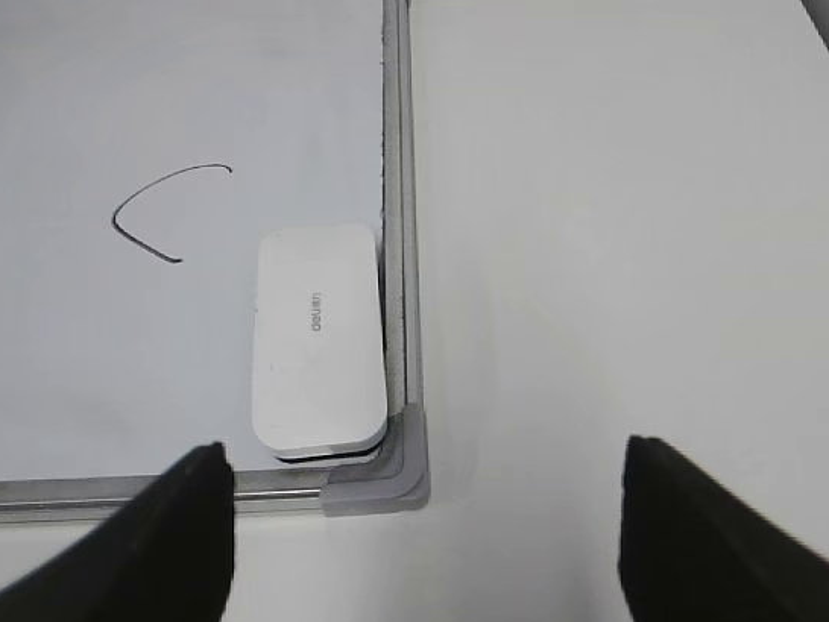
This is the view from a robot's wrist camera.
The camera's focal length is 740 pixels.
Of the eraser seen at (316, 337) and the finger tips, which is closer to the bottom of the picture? the finger tips
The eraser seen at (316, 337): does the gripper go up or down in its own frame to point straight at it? down
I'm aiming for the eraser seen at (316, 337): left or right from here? left
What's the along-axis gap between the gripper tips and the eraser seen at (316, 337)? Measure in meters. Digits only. 0.229
